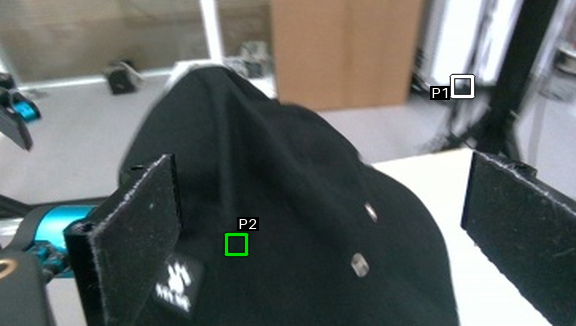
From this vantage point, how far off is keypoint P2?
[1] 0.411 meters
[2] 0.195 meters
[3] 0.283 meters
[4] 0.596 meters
2
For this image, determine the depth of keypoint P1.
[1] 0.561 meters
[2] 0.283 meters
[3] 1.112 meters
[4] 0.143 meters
3
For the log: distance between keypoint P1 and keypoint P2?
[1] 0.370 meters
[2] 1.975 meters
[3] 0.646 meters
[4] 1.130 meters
4
